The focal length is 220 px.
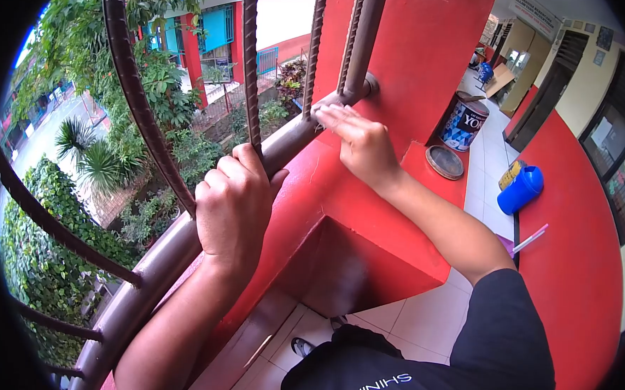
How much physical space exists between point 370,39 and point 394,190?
25.5 cm

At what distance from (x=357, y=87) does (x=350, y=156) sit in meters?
0.170

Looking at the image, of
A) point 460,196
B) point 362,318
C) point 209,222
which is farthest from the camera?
point 362,318

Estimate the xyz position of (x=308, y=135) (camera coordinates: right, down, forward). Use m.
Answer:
(-0.006, -0.084, 0.298)

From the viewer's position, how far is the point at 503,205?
1.860 metres

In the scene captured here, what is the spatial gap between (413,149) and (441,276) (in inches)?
11.42

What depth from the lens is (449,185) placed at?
0.393 m

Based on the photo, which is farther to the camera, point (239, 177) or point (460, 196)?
point (460, 196)

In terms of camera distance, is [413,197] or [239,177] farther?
[413,197]

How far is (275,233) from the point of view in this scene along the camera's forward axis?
303 millimetres

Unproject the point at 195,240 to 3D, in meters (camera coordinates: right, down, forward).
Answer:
(-0.121, 0.047, 0.199)

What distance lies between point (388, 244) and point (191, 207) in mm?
269

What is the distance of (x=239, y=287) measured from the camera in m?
0.198

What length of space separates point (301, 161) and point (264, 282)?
0.218 metres

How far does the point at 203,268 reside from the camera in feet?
0.613

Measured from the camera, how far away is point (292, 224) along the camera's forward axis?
31.4 centimetres

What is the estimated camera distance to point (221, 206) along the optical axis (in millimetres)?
189

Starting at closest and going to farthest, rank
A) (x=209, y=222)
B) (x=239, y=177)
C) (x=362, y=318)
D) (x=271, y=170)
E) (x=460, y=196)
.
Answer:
(x=209, y=222)
(x=239, y=177)
(x=271, y=170)
(x=460, y=196)
(x=362, y=318)

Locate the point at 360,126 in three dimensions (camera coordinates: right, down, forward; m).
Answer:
(0.063, -0.090, 0.272)

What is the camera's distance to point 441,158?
1.402 feet

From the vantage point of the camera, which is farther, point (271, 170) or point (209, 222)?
point (271, 170)

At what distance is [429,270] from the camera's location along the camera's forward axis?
0.286m

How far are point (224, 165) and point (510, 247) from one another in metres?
2.770
